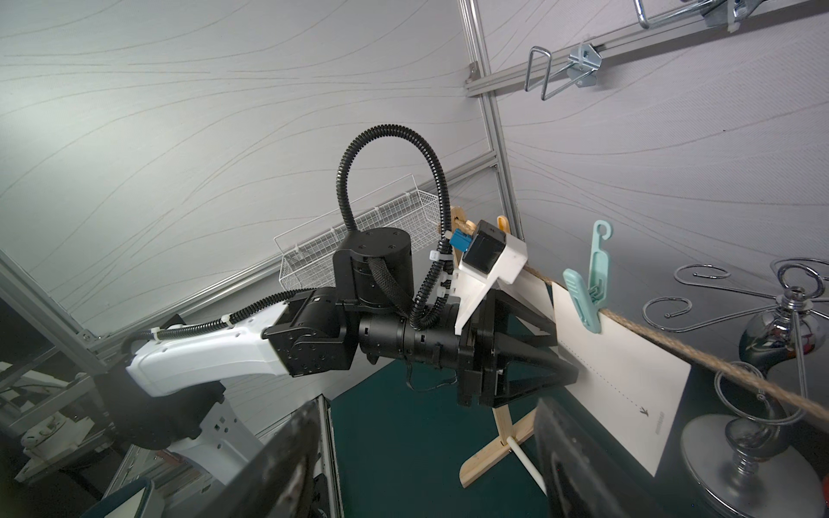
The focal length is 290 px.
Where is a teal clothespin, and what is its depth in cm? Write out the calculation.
Location: (588, 299)
Edge pixels: (563, 273), (608, 277)
Apparent size = sqrt((608 - 563)^2 + (277 - 273)^2) = 45 px
Physical size: about 3.1 cm
Depth = focal length * physical size / apparent size = 290 * 3.1 / 45 = 20.0 cm
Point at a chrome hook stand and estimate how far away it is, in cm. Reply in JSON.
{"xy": [755, 479], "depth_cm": 41.3}
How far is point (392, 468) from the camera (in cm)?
60.4
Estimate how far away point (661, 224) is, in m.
0.528
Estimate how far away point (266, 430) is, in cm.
79.2
